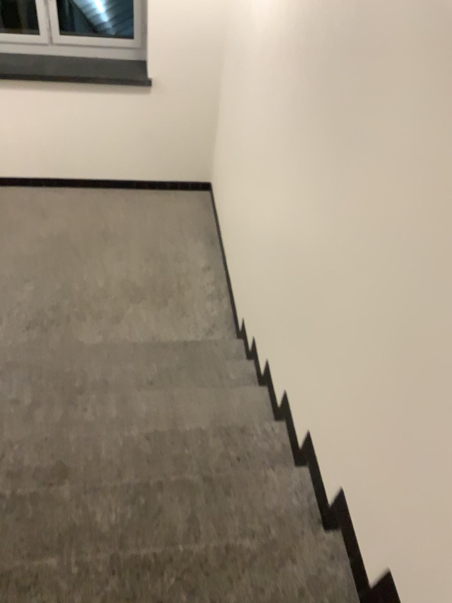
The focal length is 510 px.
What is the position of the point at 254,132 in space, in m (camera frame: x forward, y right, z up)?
(2.88, 0.17, 0.92)

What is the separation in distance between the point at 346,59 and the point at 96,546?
1750mm

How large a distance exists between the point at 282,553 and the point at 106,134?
11.7 feet

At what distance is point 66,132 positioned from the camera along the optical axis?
13.6 ft

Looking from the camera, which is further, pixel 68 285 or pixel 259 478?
pixel 68 285

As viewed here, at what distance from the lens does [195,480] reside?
6.32 ft

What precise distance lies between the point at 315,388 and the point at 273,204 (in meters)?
0.98

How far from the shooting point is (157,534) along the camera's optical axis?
5.65 ft

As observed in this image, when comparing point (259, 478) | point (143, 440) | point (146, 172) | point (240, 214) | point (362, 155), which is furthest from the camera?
point (146, 172)

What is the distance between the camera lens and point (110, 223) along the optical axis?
13.7ft

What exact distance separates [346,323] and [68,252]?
280cm

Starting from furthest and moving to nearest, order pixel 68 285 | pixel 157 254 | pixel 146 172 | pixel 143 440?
pixel 146 172
pixel 157 254
pixel 68 285
pixel 143 440

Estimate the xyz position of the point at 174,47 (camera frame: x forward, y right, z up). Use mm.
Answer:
(3785, -380, 1850)

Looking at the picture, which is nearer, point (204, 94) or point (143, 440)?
point (143, 440)

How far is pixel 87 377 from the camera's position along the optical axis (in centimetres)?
273

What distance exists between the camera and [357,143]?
151 centimetres

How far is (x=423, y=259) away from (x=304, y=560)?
1.02 m

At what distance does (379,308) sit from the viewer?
1386 mm

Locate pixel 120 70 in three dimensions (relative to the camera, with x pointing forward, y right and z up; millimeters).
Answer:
(3984, -825, 1763)

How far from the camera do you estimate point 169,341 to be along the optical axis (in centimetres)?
316

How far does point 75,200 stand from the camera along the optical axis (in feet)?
14.3

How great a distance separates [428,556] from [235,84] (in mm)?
3041

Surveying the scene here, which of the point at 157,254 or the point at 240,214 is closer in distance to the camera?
the point at 240,214
